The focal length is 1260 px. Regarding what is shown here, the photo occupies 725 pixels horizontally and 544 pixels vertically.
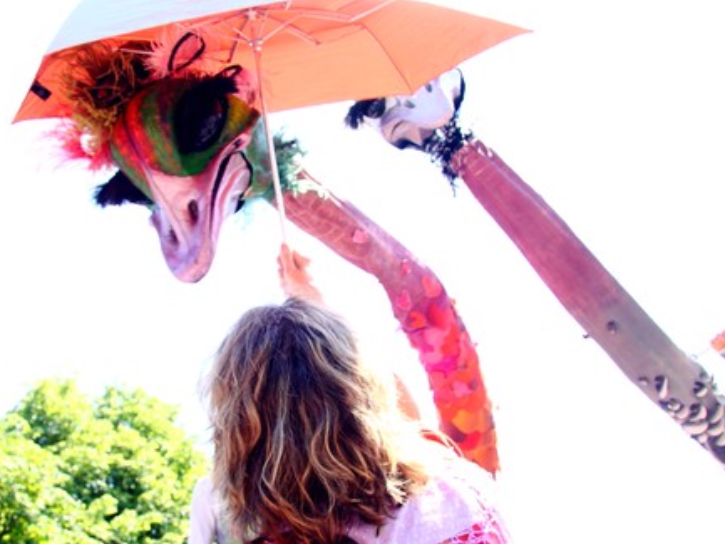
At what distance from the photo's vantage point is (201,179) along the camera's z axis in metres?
3.66

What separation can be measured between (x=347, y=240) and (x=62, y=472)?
1703cm

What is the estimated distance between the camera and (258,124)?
3.80 meters

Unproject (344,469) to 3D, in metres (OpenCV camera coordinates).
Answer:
(-0.03, 0.29, 1.85)

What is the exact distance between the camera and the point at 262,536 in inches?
75.4

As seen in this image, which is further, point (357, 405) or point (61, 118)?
point (61, 118)

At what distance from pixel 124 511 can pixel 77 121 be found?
1739cm

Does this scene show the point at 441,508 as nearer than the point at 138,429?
Yes

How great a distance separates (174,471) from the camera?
72.5 feet

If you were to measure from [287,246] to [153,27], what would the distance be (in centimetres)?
71

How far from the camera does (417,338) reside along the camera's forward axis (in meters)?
4.16

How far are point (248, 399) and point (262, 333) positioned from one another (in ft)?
0.37

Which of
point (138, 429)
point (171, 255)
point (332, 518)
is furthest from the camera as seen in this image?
point (138, 429)

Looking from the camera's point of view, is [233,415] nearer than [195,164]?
Yes

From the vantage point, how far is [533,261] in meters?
4.43

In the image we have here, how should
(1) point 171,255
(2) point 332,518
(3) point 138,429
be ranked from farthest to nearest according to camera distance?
(3) point 138,429 → (1) point 171,255 → (2) point 332,518

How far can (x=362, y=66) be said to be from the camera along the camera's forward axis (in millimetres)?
4032

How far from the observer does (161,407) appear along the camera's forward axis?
23.8 metres

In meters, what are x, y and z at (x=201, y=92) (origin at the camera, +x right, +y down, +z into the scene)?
(-0.47, -0.53, 3.69)

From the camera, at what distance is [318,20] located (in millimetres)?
3892

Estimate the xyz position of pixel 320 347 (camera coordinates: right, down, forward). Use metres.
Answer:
(-0.07, 0.12, 1.94)

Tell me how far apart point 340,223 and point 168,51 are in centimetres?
86

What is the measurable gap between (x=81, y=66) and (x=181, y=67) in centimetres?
30
